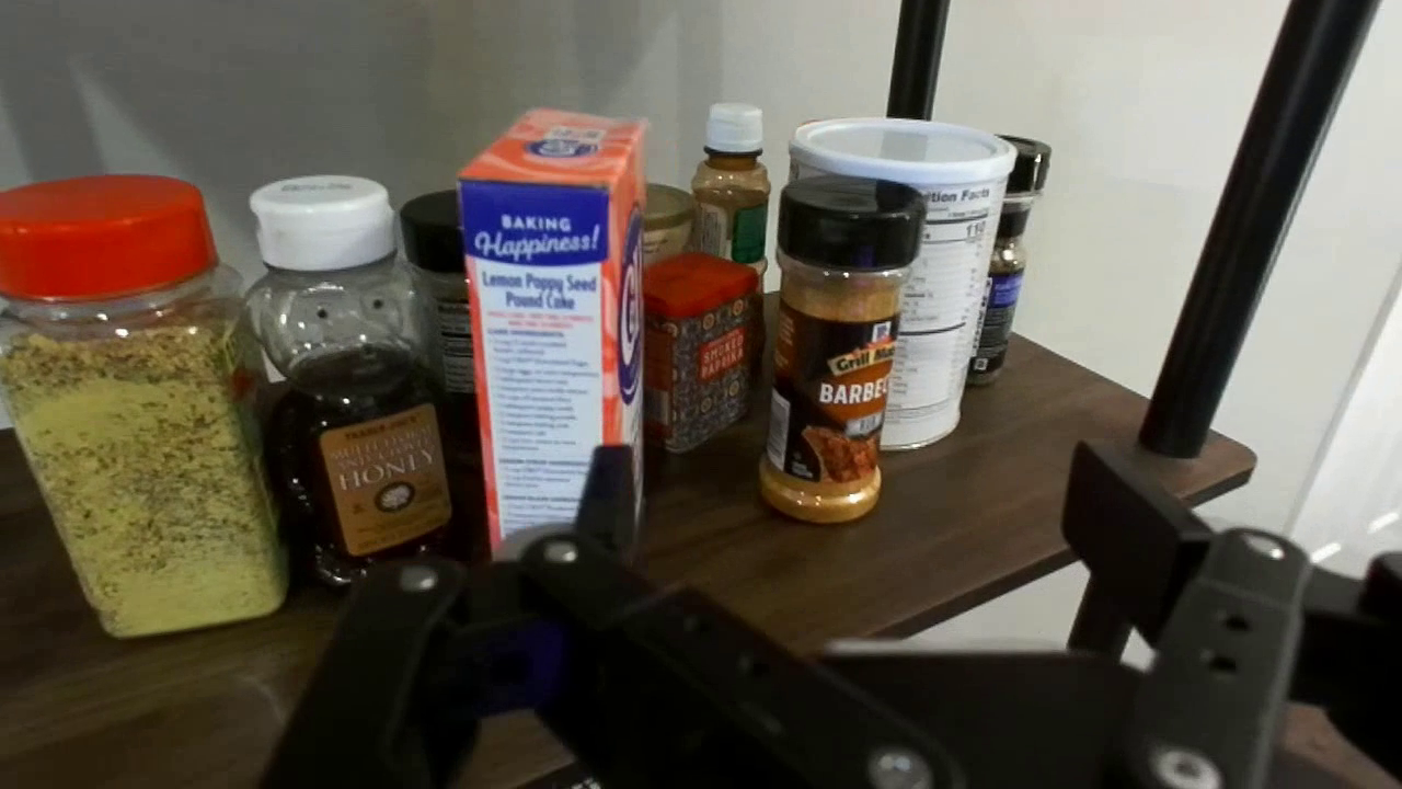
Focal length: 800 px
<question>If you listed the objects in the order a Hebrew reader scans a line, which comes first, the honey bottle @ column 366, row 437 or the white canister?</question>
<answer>the white canister</answer>
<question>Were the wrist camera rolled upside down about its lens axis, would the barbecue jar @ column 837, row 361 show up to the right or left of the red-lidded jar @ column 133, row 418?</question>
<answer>left</answer>
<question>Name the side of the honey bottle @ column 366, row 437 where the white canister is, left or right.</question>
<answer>right</answer>
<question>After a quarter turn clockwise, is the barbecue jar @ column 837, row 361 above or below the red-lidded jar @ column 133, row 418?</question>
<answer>below</answer>
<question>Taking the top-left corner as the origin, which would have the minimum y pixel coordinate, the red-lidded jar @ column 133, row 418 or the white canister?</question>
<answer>the white canister</answer>
